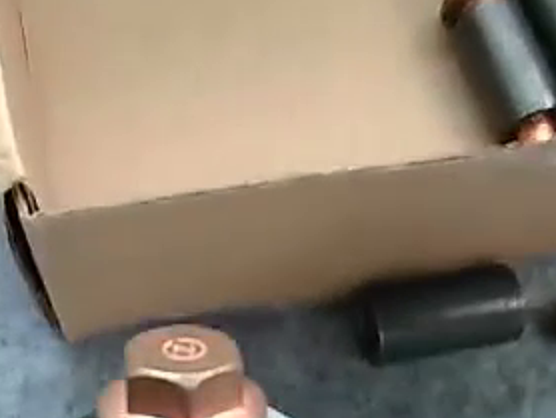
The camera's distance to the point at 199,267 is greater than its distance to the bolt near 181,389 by 8 centimetres.
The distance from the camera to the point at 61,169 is 23 centimetres.
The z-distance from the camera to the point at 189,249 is 17 centimetres.
